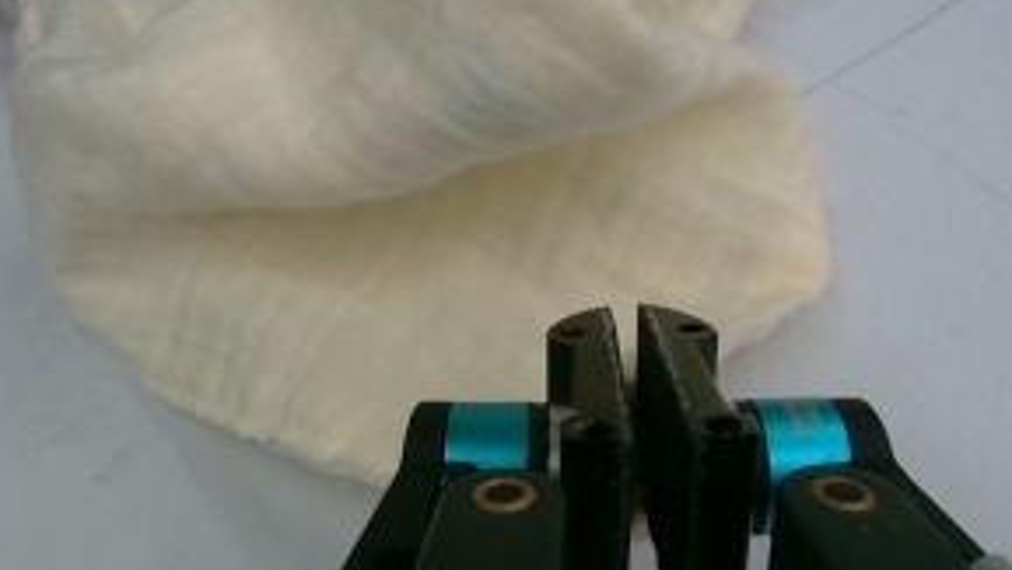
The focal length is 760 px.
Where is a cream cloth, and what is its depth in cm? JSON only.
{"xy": [295, 57], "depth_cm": 11.7}
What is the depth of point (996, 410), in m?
0.130
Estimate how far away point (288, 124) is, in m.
0.117
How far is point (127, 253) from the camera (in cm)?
13.8
